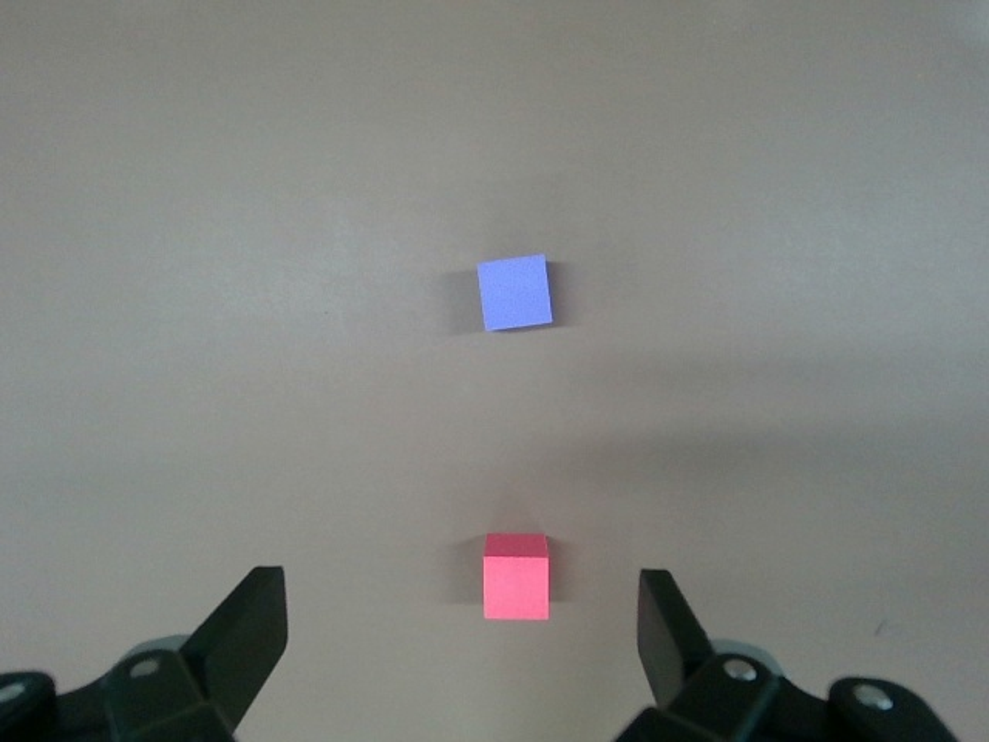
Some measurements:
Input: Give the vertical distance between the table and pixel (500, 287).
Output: 56 millimetres.
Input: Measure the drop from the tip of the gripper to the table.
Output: 435 millimetres.
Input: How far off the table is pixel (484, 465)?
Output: 0 millimetres.
